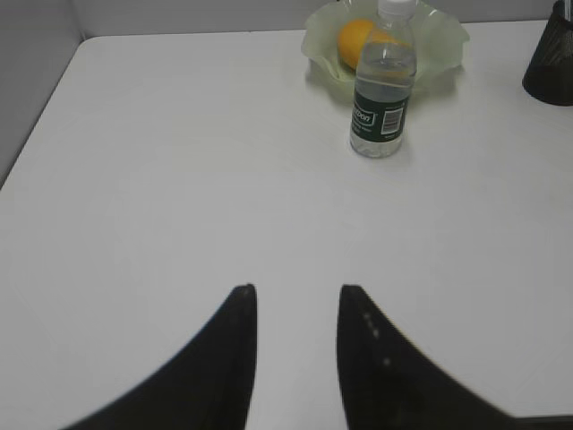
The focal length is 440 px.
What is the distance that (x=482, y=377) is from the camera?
0.34 metres

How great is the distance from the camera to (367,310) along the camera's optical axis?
0.333ft

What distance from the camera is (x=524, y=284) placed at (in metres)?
0.39

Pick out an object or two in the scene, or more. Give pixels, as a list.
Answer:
- water bottle [384, 85]

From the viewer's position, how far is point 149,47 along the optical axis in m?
0.67

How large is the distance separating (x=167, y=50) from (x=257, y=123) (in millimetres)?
224

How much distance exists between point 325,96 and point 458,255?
0.27m

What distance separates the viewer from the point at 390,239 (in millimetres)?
420

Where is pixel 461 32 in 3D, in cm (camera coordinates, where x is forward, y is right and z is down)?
(57.1, 22.5, -21.5)

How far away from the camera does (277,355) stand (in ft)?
1.15

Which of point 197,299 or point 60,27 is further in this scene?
point 60,27

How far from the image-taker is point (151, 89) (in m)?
0.59

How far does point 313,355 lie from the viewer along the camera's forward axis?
0.35m

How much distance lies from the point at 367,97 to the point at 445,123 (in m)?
0.14

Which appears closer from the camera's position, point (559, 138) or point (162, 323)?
point (162, 323)

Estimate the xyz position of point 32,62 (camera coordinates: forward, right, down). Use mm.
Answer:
(552, -315, -171)

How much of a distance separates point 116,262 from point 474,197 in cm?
35.7
